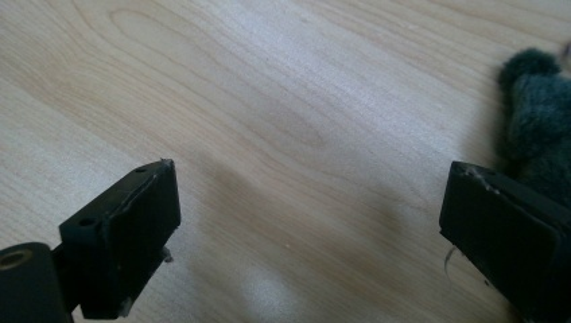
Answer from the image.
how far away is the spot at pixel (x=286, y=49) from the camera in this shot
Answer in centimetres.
It's 12.1cm away.
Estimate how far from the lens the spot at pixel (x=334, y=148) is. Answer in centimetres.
Estimated at 11.6cm.
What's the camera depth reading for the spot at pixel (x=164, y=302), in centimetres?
It's roughly 10.7cm from the lens.
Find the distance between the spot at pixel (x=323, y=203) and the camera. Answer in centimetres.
Roughly 11.3cm.
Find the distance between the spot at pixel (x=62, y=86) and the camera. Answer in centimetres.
The depth is 11.9cm.
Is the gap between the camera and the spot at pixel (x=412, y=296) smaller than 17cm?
Yes
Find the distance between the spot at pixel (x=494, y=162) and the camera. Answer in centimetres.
About 11.6cm from the camera.
